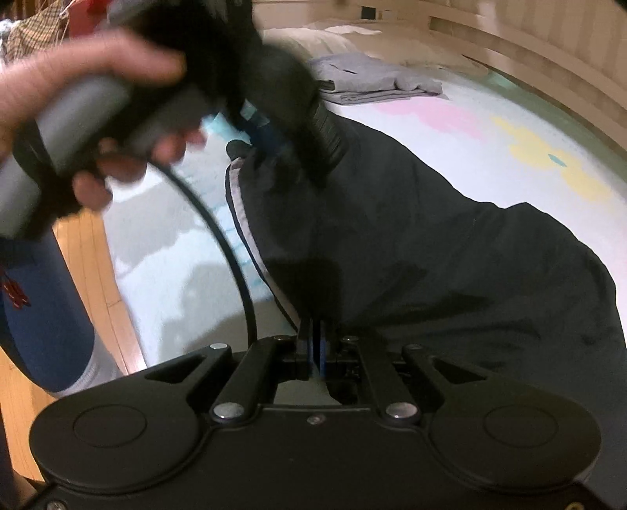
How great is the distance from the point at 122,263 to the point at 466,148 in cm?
45.5

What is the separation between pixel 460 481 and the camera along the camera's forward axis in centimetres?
3.4

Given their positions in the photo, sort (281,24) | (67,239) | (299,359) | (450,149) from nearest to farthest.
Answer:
(299,359) → (450,149) → (281,24) → (67,239)

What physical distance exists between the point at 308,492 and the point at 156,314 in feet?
0.62

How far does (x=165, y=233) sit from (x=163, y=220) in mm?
20

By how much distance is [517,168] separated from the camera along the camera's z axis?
0.36 metres

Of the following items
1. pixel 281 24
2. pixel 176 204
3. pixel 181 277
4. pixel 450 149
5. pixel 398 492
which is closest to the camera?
pixel 398 492

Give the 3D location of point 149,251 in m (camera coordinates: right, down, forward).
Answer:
(-0.145, -0.006, 0.225)

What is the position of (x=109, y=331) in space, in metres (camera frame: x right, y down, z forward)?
(-0.563, 0.199, 0.631)

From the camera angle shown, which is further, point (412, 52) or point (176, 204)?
point (412, 52)

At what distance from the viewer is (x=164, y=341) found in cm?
17.4

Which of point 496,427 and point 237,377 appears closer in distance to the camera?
point 496,427

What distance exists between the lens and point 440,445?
4.3cm

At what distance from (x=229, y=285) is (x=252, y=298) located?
0.072ft

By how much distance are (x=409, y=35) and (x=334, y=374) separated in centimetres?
116.8

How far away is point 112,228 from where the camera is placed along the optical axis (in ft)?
0.80

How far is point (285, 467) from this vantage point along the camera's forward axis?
41 millimetres

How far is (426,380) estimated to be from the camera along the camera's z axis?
0.224 feet

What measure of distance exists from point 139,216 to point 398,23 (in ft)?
4.12

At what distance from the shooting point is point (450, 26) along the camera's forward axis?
883 mm

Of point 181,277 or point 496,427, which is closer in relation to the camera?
point 496,427

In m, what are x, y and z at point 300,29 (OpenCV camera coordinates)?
(-0.040, -0.541, 0.542)

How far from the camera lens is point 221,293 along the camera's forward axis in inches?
7.94
